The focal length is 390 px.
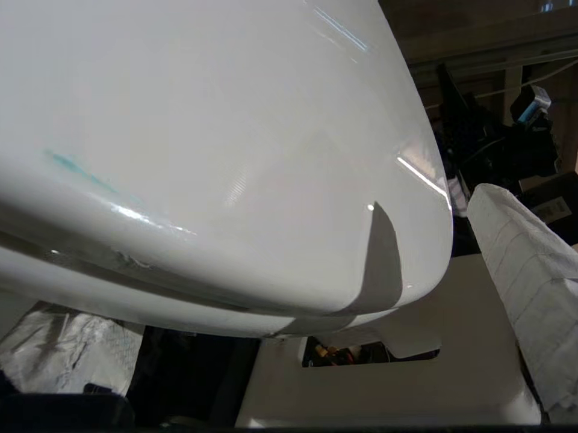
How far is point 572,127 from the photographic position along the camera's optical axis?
1312 mm

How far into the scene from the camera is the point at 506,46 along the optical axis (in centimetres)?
92.2

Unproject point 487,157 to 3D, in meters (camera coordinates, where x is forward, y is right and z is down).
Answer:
(0.534, 0.270, -0.080)

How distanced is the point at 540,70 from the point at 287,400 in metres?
1.037

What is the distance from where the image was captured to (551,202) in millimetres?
951

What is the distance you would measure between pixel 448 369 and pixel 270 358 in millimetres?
176

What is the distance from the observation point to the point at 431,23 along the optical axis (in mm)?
1280

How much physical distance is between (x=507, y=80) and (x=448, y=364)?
37.62 inches

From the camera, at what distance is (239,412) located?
371mm

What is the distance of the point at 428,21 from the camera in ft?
4.229

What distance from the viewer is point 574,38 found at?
0.872m

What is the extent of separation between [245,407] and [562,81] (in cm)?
139.6

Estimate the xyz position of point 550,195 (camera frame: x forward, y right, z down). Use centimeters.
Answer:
(96.6, 64.4, -5.1)

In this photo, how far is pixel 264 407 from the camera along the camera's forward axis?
0.364 meters

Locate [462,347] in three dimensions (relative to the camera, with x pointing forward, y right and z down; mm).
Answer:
(303, 135, 103)

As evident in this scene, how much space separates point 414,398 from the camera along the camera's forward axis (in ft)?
0.998
